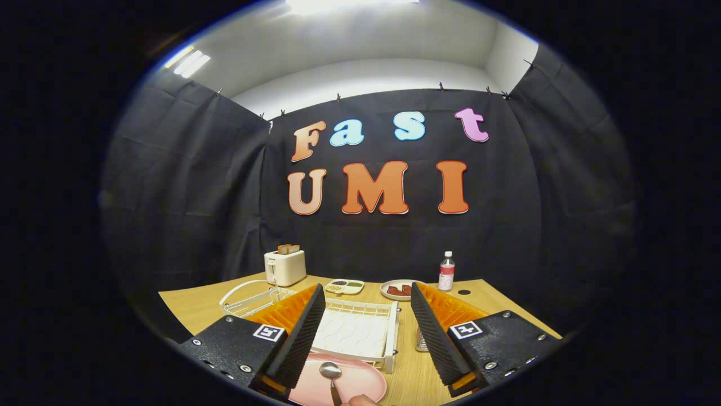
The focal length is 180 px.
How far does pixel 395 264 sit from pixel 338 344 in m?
0.598

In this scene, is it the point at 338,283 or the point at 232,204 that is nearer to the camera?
the point at 338,283

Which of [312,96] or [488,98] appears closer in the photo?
[488,98]

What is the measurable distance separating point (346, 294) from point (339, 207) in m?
0.526

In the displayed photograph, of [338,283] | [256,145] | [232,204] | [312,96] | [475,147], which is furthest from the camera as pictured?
[312,96]

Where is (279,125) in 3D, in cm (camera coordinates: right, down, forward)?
(-71.1, -79.0, 123.5)

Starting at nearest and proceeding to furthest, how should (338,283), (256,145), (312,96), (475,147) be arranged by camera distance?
(338,283) → (475,147) → (256,145) → (312,96)

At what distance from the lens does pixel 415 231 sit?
2.825 feet

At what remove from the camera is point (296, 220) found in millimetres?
1064

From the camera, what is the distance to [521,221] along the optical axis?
706mm

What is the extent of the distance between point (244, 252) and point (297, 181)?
627 mm

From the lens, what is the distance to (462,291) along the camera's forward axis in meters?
0.581

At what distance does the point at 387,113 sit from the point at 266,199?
1024 mm

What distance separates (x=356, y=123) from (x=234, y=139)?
0.857 meters

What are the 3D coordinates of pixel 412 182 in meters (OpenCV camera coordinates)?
(0.229, -0.155, 0.898)

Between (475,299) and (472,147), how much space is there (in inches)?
33.43

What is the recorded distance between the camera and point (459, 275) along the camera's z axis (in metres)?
0.769

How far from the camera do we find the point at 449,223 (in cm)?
82.3

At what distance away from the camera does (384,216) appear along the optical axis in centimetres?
91.4

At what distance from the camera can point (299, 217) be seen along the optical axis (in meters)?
1.059

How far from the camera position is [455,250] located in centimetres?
79.6

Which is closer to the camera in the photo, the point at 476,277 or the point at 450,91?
the point at 476,277

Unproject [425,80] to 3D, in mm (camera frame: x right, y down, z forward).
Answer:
(487, -1221, 1089)
